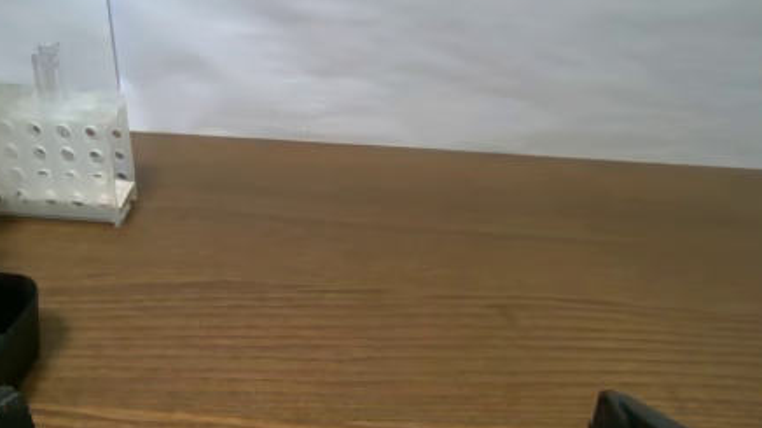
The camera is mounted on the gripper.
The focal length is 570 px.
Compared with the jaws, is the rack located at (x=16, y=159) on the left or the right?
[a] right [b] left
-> b
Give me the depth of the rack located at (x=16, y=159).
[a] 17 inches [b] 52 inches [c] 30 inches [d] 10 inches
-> a
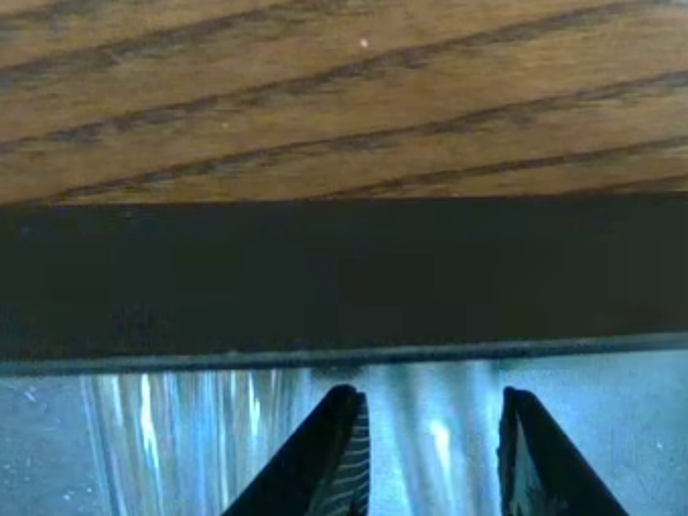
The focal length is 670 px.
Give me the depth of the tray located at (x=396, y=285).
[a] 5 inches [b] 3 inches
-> b
